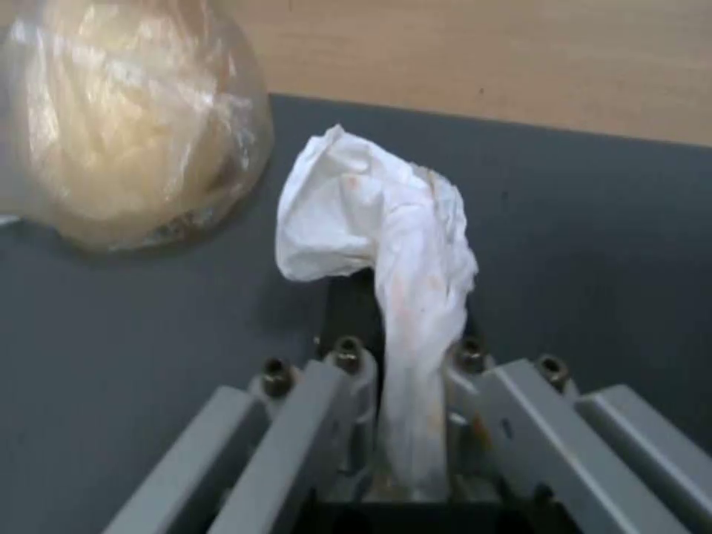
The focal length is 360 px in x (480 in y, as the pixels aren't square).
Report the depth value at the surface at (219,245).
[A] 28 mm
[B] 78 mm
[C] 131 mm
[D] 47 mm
C
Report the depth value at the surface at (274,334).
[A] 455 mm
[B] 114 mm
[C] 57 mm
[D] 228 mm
B
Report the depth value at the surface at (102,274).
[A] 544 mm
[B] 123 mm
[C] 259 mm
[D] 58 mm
B
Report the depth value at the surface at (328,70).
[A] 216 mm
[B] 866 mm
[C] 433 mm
A
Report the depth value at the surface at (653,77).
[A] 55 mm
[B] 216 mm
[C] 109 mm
B
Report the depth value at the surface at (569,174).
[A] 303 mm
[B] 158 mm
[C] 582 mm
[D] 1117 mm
B
